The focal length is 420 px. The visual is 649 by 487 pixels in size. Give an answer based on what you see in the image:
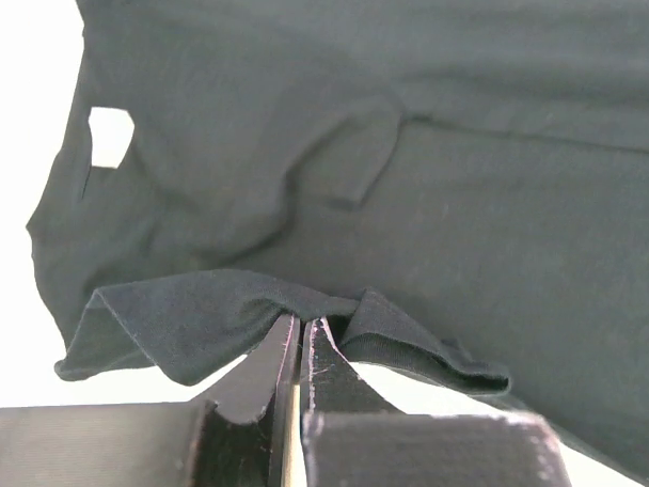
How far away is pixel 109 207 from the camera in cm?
28.8

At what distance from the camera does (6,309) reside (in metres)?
0.289

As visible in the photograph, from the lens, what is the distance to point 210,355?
17.7 cm

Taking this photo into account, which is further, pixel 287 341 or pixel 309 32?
pixel 309 32

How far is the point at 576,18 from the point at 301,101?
0.199m

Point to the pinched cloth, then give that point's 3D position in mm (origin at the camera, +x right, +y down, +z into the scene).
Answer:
[246,312], at (-34, 30, 182)

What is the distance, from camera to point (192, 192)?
0.288 m

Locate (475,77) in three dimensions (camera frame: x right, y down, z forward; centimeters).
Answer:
(10.4, -11.4, 28.6)

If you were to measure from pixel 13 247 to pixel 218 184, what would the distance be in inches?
5.93

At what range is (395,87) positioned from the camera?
28.7 cm

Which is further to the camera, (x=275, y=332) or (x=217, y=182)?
(x=217, y=182)

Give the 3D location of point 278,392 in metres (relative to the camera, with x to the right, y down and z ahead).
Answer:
(-0.009, 0.028, 0.079)

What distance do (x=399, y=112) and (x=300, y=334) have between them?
213 millimetres

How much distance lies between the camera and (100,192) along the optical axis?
288mm

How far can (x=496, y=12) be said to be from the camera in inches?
11.26

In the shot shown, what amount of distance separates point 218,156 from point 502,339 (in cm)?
23.4

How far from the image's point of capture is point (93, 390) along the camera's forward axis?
290 mm
